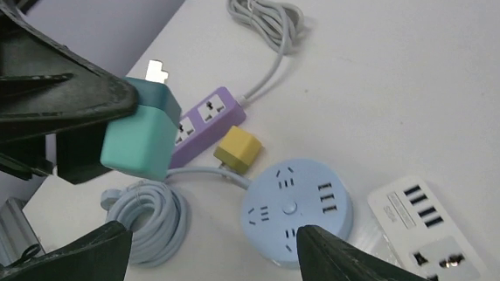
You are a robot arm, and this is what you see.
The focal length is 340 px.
Tap the power strip near [433, 249] on its left side, camera view. Does the power strip near [433, 249] end up closer or farther, relative to the round blue socket block near [299, 192]?
1. farther
2. closer
Answer: 1. farther
In the camera image, with column numbers increasing rightward, does the round blue socket block near [299, 192] have a larger or smaller column number than the gripper?
1. larger
2. smaller
Answer: 1. larger
Scanning this photo from bottom to top, which of the round blue socket block near [299, 192] or the power strip near [433, 249] do you reach last?
1. the round blue socket block
2. the power strip
Answer: 1. the round blue socket block
Would a sideways shift to the camera's left take the gripper toward or away from the power strip near [433, 249]?
1. away from
2. toward
Answer: 1. away from
